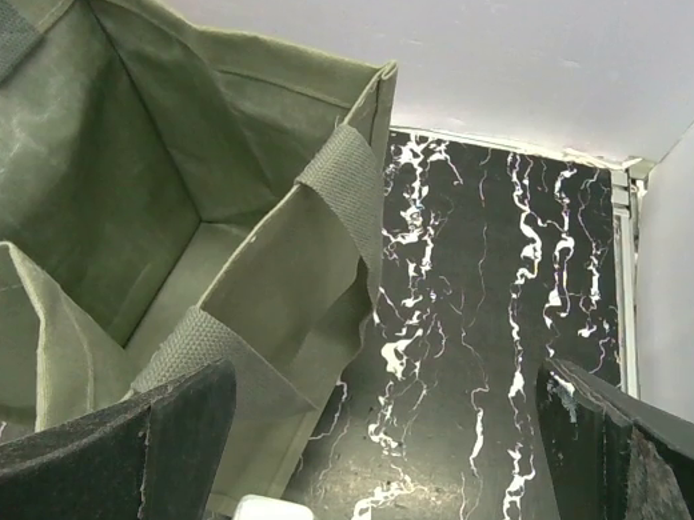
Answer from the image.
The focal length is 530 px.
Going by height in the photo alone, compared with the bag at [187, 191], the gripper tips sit lower.
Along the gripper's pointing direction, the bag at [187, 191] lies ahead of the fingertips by 32 cm.
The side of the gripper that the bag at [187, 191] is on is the left.
